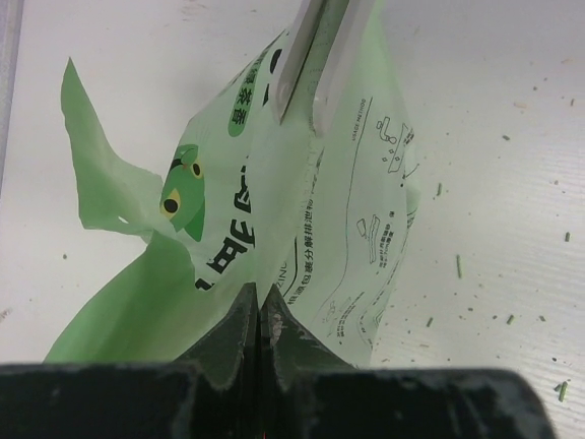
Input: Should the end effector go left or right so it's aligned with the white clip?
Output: right
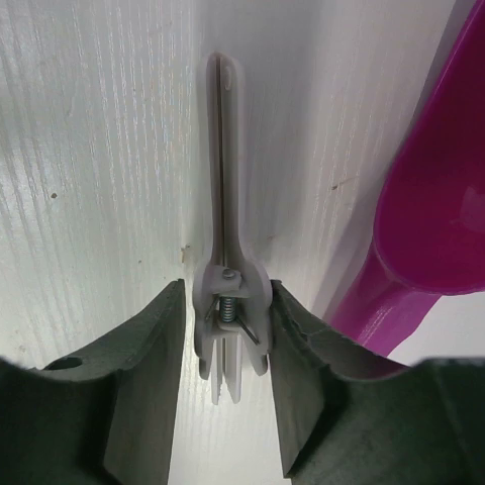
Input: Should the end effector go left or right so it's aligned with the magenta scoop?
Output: right
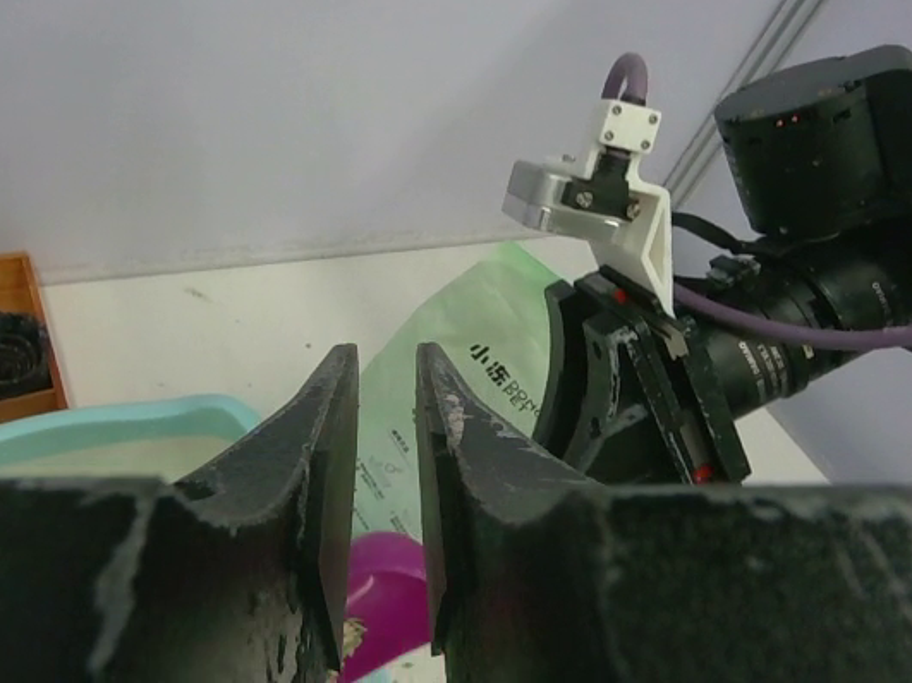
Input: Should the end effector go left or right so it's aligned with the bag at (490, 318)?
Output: right
